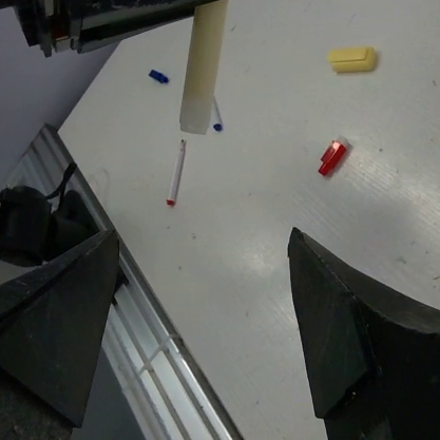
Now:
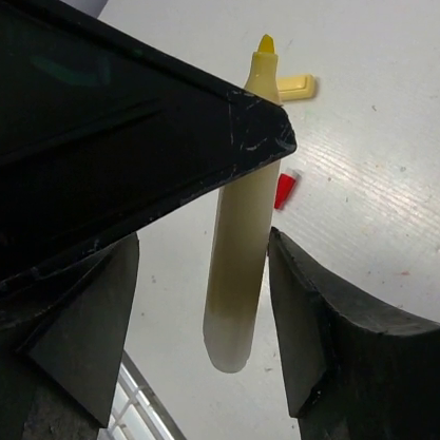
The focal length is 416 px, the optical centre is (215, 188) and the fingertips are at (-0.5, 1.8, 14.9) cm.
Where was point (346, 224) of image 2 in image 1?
[395, 193]
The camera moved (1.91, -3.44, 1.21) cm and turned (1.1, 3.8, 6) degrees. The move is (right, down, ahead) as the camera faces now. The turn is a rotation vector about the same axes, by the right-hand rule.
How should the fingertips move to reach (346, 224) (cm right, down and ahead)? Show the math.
Match in image 1: (395, 193)
Lens distortion: small
With the camera's turn undone = (395, 193) rotated by (-1.1, -3.8, -6) degrees = (363, 184)
Shift in y = 184 - 224 = -40 px
Pixels from centre = 184 - 188 = -4 px
Depth = (focal length * move down - pixels from centre * move ahead) / shift = (416 * (-3.44) - (-4) * 1.21) / (-40) = (-1431.04 - (-4.84)) / (-40) = -1426.2 / (-40) = 35.7 cm
Right of the camera = (x - centre x) * depth / focal length = (346 - 215) * 35.7 / 416 = 11.2 cm
Down from the camera = (y - centre y) * depth / focal length = (224 - 188) * 35.7 / 416 = 3.1 cm
Offset = (right, down, depth) - fingertips = (11.2, 3.1, 35.7) - (-0.5, 1.8, 14.9) = (11.7, 1.3, 20.8) cm
If I closed now, would that point be between the fingertips? no
